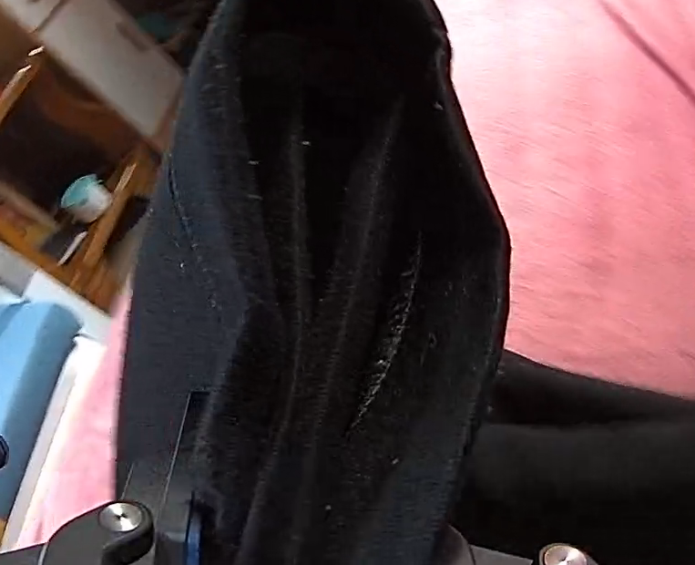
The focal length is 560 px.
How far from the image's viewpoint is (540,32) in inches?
15.02

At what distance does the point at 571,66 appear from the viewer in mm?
348

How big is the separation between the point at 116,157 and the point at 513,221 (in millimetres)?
1379

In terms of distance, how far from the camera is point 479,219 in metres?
0.096

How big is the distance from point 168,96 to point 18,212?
0.601 meters

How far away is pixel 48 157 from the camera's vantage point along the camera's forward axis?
1.432 meters

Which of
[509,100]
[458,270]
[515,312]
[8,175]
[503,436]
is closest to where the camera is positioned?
[458,270]

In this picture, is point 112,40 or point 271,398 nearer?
point 271,398

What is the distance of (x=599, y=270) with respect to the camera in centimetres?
27.0

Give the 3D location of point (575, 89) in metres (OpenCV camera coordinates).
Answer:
(0.156, -0.124, 0.337)

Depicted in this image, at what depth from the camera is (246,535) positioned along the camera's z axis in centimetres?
7.8

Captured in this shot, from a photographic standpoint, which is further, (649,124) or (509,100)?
(509,100)

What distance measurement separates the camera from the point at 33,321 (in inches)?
33.81

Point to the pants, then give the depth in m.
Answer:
(321,170), 0.102 m

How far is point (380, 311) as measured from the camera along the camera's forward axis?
0.314 ft

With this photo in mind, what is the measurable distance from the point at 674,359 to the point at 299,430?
21.4cm

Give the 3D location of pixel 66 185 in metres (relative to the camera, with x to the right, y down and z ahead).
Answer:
(-0.813, -0.282, 1.473)

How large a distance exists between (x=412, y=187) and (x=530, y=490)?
0.142 m

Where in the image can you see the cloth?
(666,489)
